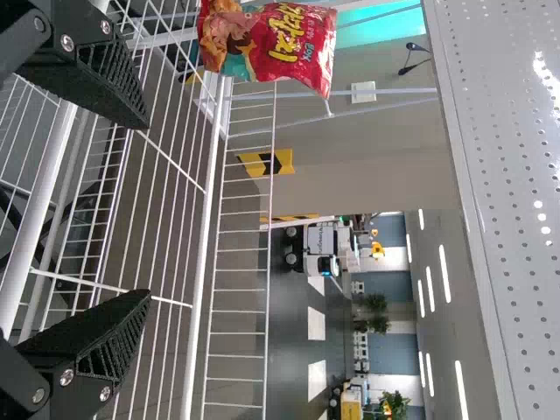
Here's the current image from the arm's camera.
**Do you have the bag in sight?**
yes

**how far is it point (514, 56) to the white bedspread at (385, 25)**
white bedspread not visible

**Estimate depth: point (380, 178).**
1787mm

